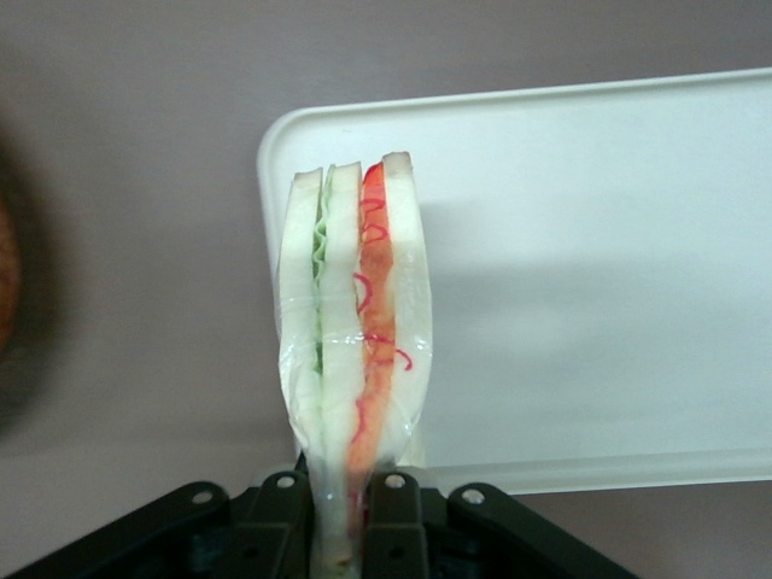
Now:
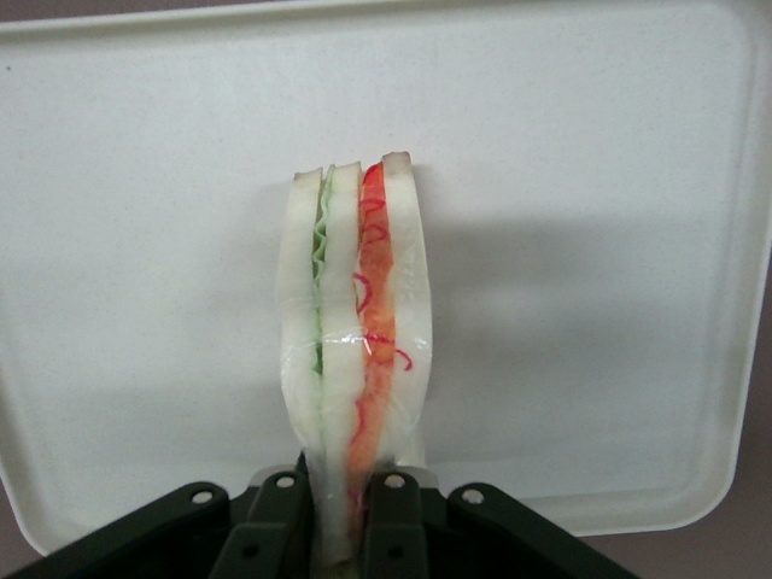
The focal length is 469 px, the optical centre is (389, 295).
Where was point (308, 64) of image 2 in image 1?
[549, 123]
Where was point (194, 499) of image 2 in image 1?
on the gripper
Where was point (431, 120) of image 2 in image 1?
[632, 161]
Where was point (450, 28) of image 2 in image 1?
[651, 98]
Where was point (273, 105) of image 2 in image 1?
[521, 151]
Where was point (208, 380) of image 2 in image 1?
[448, 352]
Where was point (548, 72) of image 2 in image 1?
[719, 128]
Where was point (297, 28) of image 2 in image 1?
[544, 99]
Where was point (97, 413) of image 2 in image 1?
hidden
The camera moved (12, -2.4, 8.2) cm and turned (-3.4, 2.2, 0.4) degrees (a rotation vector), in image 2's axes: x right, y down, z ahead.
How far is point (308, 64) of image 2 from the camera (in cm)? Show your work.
In image 1: (549, 123)
Lens distortion: small
Corrected for the turn = (549, 123) rotated by (3.4, -2.2, -0.4) degrees = (531, 92)
Parallax in x = 531 - 308 = 223 px
Pixels from centre = 531 - 389 = 142 px
Depth = (focal length * move right - pixels from centre * move ahead) / parallax = (469 * 12 - 142 * 8.2) / 223 = (5628 - 1164.4) / 223 = 4463.6 / 223 = 20.0 cm
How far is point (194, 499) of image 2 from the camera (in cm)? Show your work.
In image 1: it moves with the camera, so can't triangulate
Depth: about 10.7 cm
